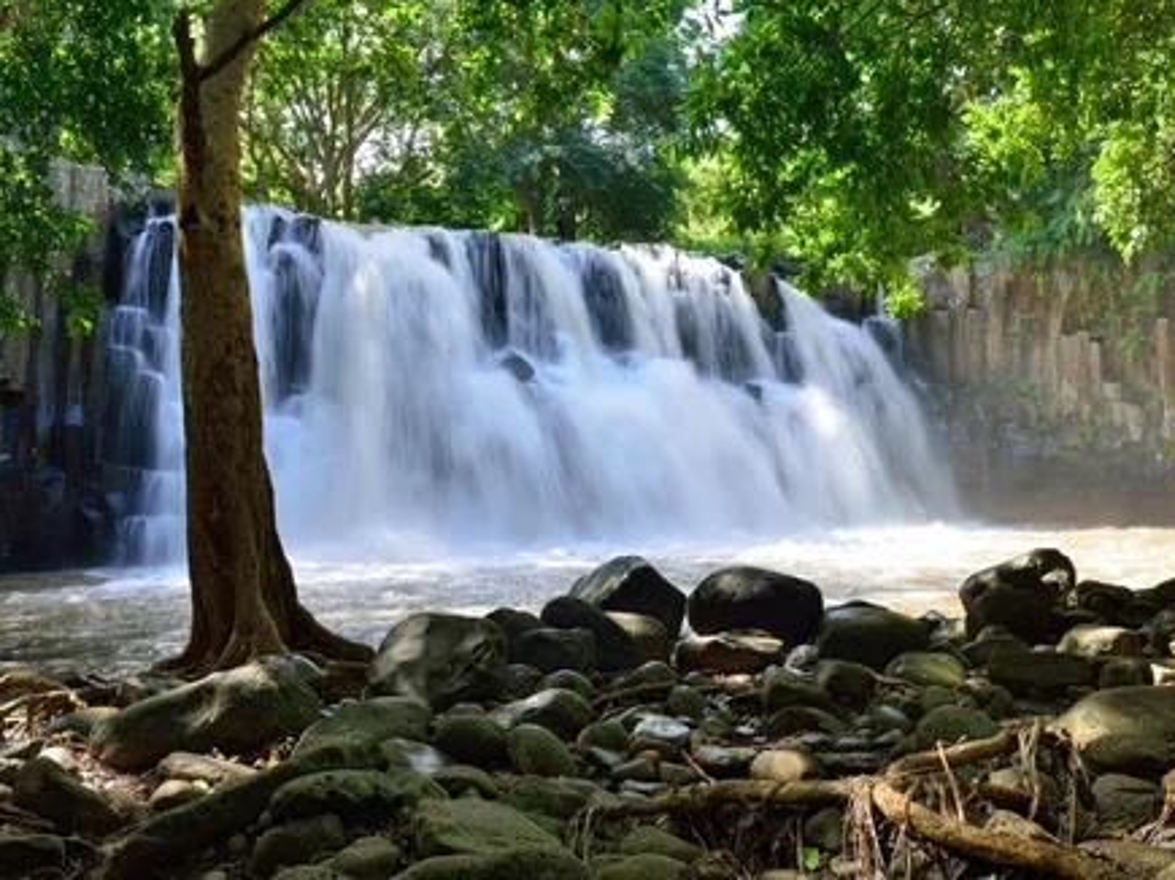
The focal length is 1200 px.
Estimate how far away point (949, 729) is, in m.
4.277
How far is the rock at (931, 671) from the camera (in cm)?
580.7
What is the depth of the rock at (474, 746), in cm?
457.0
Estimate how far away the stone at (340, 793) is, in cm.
354.9
